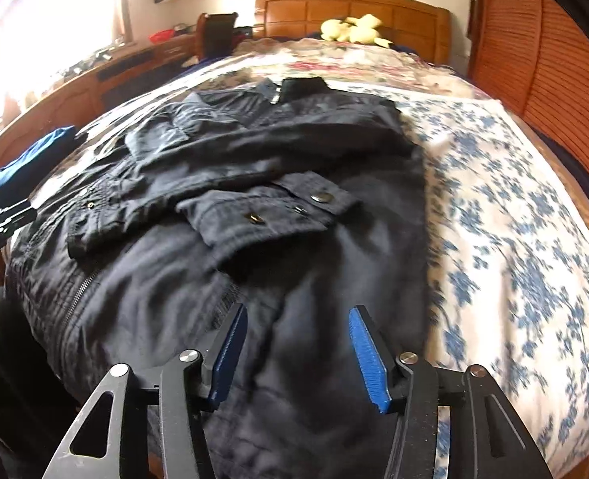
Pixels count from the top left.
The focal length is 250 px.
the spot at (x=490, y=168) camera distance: 0.294 meters
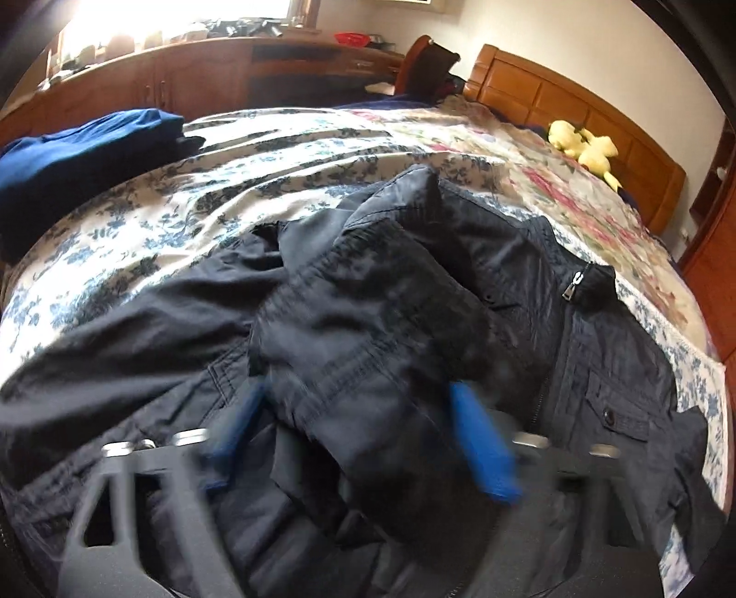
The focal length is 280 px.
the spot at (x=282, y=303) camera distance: 0.126 meters
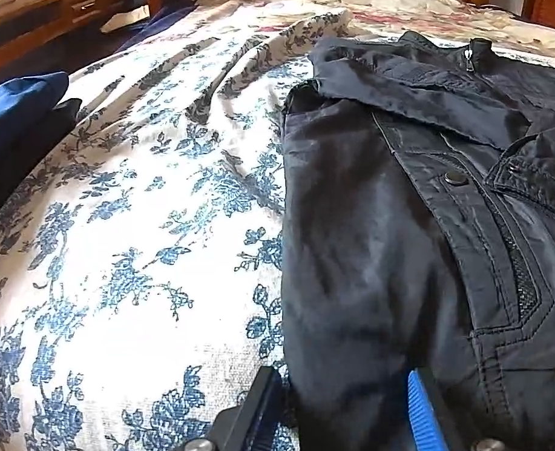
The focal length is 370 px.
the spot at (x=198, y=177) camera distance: 0.239 meters
